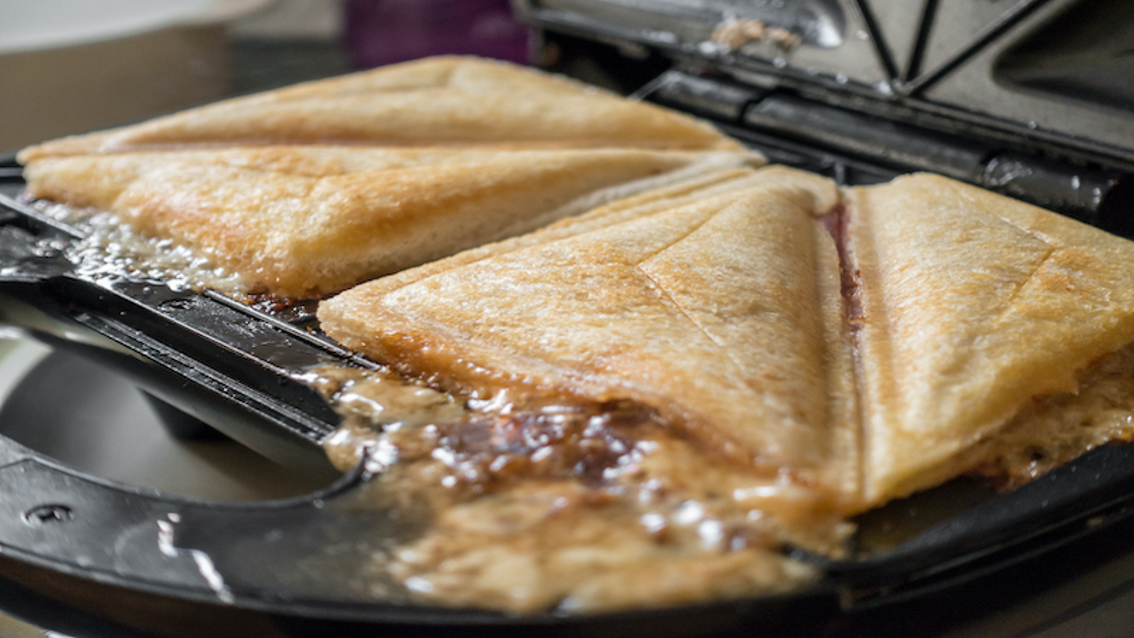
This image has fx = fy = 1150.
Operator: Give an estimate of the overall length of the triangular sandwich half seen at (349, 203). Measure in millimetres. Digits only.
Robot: 135
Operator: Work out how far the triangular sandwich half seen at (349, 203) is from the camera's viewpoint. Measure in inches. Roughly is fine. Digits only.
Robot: 8
